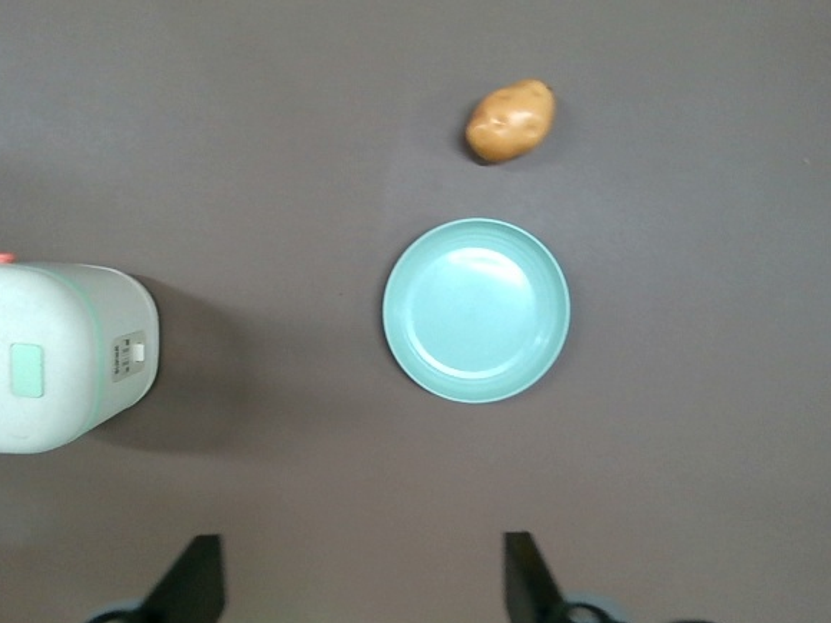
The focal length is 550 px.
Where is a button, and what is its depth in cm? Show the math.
Pixel: (26, 354)
Opposite edges: (27, 344), (27, 397)
Apparent span = 397 - 344 = 53 px
Actual span ~ 4.4 cm
Distance = focal length * actual span / apparent span = 550 * 4.4 / 53 = 45.7 cm
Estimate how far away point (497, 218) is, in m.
0.60
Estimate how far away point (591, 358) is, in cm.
61.8
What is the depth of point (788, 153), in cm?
58.1
